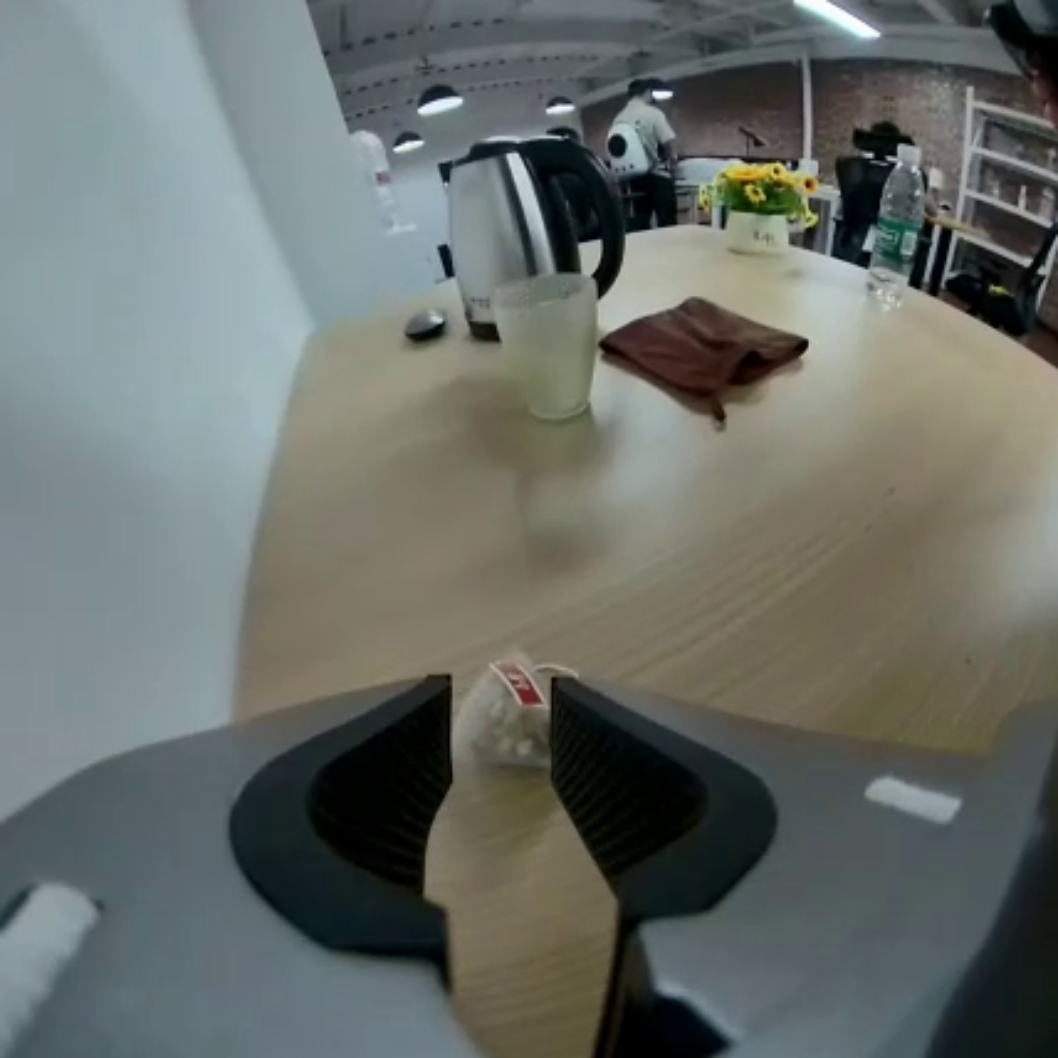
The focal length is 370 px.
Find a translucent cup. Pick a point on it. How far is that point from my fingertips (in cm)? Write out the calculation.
Where the fingertips would meet: at (520, 676), depth ≈ 11.0 cm
Translucent cup: at (545, 344), depth ≈ 25.4 cm
Forward = object depth - fingertip depth = 25.4 - 11.0 = 14.4 cm
Right of the fingertips ≈ 2.8 cm
Down from the fingertips ≈ -16.8 cm
Straight-line distance = sqrt(forward^2 + right^2 + down^2) = sqrt(14.4^2 + 2.8^2 + (-16.8)^2) = 22.3 cm
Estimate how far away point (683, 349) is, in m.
0.311
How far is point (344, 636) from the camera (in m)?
0.196
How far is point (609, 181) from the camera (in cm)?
29.4
